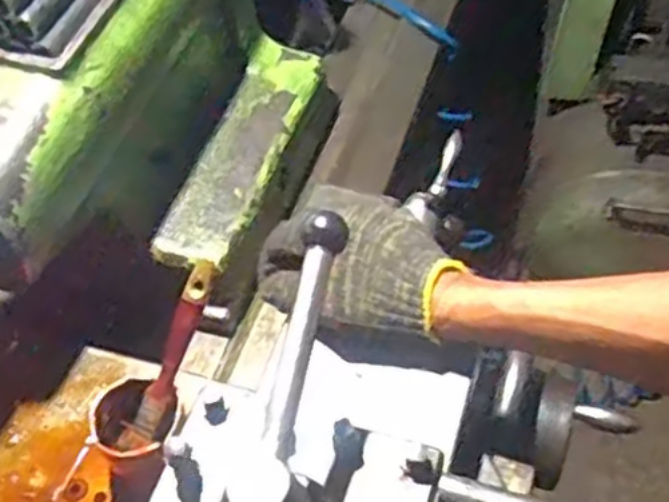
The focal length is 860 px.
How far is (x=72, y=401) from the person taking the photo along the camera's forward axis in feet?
2.153

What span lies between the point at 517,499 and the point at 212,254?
358mm

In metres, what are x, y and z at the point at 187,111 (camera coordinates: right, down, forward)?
(-0.141, -0.134, 0.822)

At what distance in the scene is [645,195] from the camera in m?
1.260

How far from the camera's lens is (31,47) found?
1.998ft

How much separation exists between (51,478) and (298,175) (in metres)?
0.371

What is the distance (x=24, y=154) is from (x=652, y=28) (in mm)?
1125

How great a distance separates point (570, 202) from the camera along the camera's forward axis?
1300 mm

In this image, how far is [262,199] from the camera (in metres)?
0.803

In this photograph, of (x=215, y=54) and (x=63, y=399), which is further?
(x=215, y=54)

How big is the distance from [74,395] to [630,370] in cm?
40.9

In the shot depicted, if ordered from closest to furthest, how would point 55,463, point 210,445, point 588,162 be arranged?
point 210,445 < point 55,463 < point 588,162

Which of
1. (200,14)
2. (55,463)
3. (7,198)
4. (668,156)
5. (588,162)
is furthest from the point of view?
(588,162)

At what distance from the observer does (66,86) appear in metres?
0.616

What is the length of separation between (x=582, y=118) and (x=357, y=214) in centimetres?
95.6

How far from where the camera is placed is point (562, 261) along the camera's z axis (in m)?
1.346

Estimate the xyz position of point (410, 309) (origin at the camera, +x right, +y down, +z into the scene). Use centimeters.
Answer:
(5.0, 3.8, 56.0)

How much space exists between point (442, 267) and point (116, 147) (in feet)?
1.123

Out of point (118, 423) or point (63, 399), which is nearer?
point (118, 423)

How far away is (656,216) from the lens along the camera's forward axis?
4.152 ft

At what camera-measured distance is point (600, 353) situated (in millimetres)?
495

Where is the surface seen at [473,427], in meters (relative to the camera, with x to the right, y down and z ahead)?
(0.132, 0.169, 0.814)

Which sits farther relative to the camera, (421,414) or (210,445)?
(421,414)
